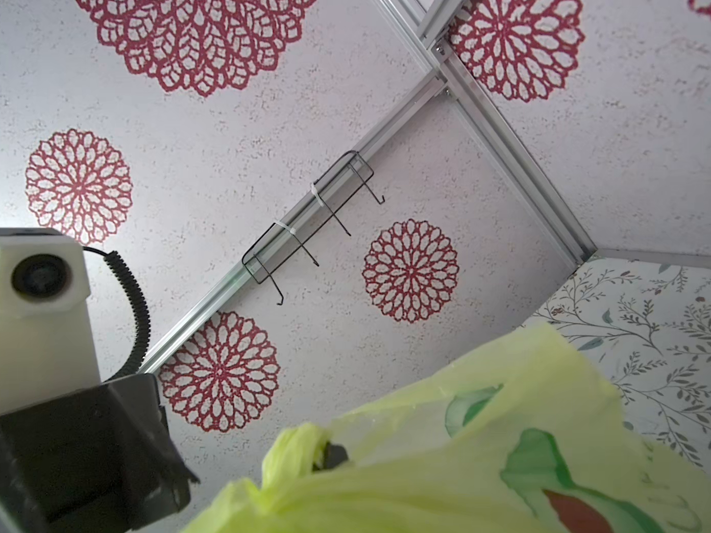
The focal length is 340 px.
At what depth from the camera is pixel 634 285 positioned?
484 millimetres

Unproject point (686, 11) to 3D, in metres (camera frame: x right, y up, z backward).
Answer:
(0.276, 0.200, -0.321)

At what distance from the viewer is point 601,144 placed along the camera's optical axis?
476 mm

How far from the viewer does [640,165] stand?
0.46 meters

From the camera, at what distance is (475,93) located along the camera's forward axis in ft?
1.88

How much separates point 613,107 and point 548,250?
266mm

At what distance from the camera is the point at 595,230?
60.1 cm

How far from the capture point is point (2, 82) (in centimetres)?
48.3

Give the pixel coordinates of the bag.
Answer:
(473,503)

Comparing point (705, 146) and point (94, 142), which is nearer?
point (705, 146)

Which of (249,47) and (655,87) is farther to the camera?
(249,47)

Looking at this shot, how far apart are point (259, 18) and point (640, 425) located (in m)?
0.68

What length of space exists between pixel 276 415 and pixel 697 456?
53.1 cm

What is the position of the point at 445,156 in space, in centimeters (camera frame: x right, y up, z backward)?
(15.0, 17.4, -60.4)

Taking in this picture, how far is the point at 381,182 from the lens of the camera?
59.1cm

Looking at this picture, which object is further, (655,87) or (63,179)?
(63,179)

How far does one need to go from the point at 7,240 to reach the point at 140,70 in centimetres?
52.3

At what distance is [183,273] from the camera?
1.824 feet
